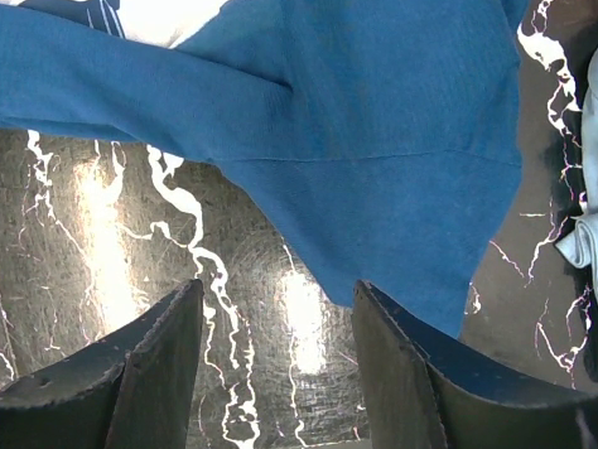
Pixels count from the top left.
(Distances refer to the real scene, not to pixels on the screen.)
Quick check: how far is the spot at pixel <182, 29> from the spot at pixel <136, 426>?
23.4 centimetres
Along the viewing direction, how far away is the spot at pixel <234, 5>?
24.9 centimetres
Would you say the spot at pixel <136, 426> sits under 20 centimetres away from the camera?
Yes
